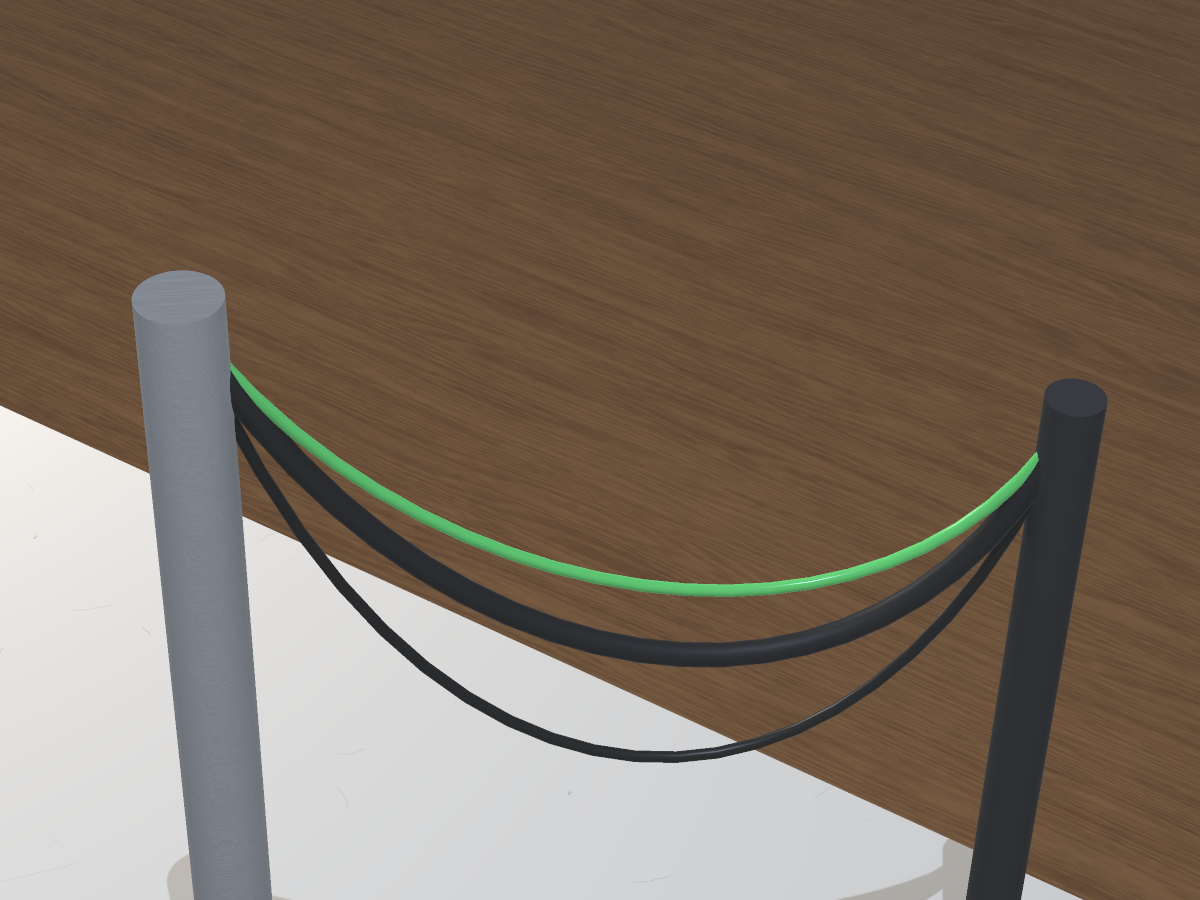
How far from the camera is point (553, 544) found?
2.439m

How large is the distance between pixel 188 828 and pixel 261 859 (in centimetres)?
2.5

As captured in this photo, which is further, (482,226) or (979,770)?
(482,226)

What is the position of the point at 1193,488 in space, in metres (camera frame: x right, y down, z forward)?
(0.542, 0.035, 2.519)

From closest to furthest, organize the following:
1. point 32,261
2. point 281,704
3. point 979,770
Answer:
point 281,704 < point 979,770 < point 32,261

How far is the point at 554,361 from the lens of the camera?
2.647 m

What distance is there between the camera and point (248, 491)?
8.157 ft

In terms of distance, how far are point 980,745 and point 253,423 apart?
5.267 ft

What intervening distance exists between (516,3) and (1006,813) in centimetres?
242.2

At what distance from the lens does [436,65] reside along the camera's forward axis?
306.7cm

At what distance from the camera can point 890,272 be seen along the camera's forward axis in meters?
2.775

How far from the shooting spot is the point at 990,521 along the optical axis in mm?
780

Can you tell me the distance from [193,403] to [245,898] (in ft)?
0.616

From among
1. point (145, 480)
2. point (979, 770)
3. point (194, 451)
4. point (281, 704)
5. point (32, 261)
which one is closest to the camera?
point (194, 451)

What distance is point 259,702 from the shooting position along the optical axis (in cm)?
105.4

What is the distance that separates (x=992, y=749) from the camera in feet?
2.754

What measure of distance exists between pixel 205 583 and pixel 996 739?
25.0 cm

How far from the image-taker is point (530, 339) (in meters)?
2.674

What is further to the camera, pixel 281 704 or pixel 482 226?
pixel 482 226

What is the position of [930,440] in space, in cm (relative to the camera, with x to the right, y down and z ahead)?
(30.7, -0.9, 256.5)

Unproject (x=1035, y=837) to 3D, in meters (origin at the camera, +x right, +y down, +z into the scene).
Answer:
(0.343, 0.306, 2.177)
